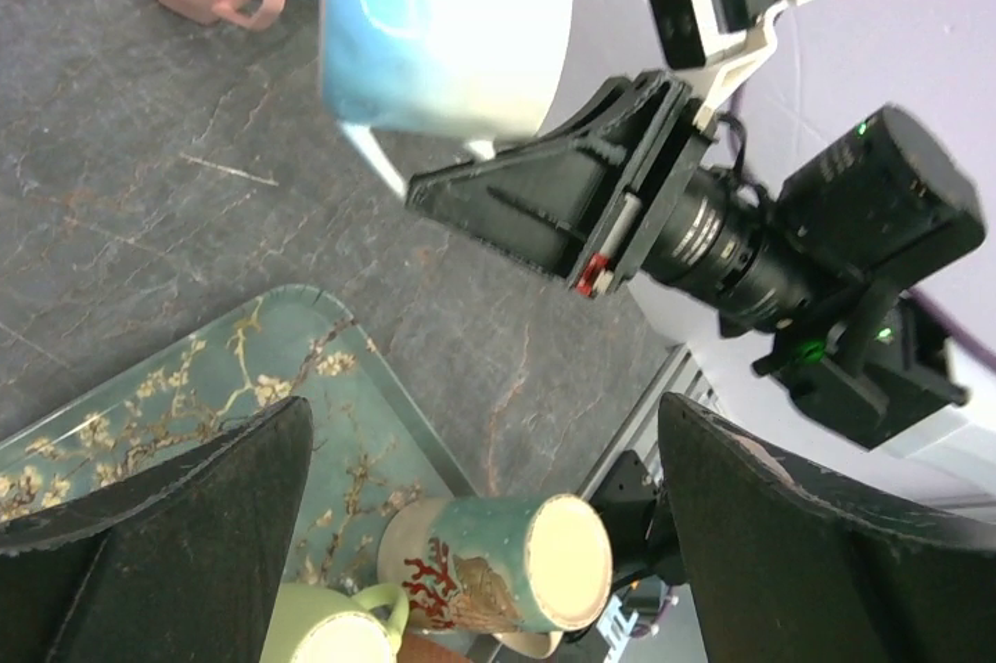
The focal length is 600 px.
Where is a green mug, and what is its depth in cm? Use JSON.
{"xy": [323, 624], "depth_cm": 27.6}
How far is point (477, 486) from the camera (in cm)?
49.5
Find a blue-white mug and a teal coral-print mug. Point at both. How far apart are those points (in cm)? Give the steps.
Blue-white mug: pixel (442, 67), depth ≈ 21.8 cm
Teal coral-print mug: pixel (499, 562), depth ≈ 33.4 cm
Offset across the image ≈ 22.7 cm
Depth offset = 33.4 - 21.8 = 11.6 cm
Total distance = √(offset across the image² + depth offset²) = √(22.7² + 11.6²) = 25.5 cm
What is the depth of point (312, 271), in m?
0.453
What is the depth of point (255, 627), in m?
0.112
